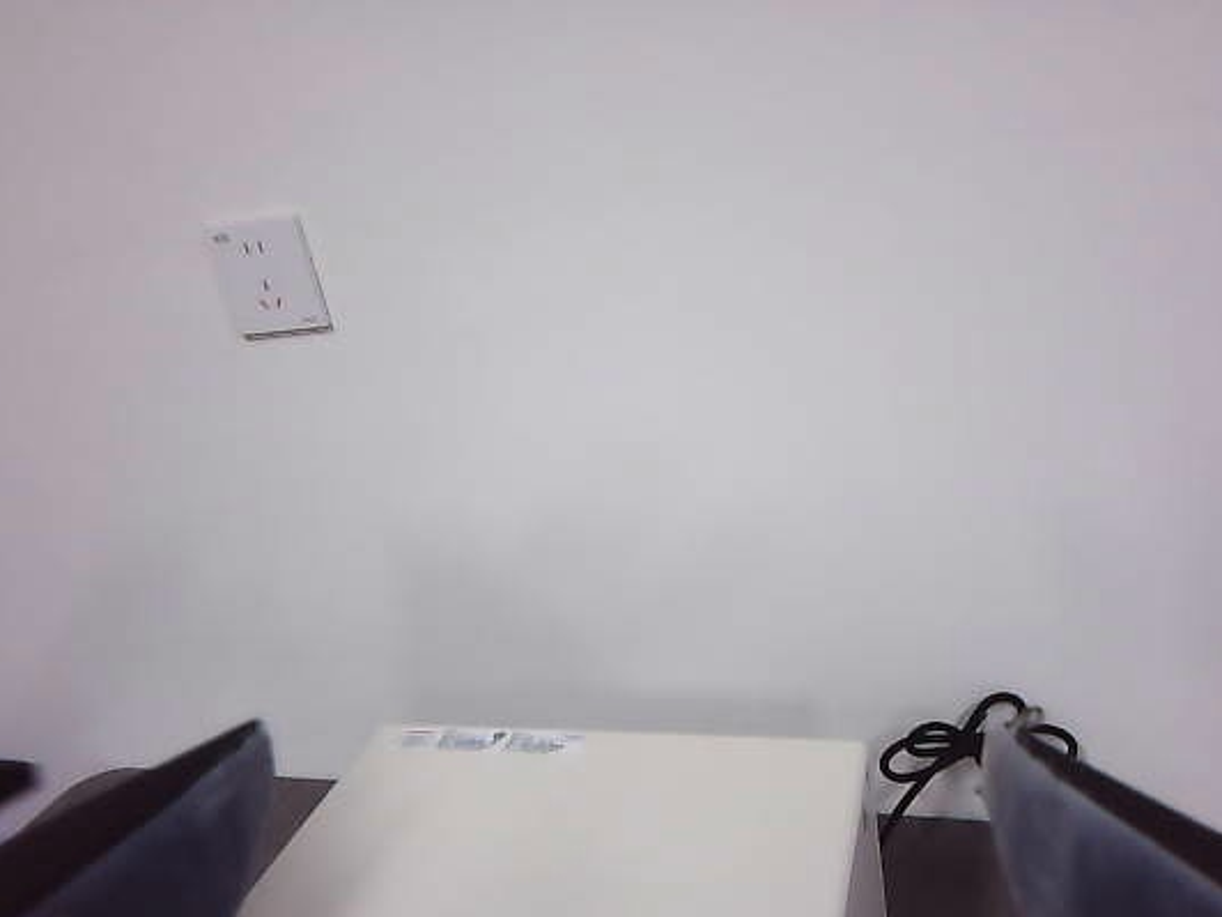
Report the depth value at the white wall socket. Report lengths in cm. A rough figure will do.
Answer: Around 79 centimetres.
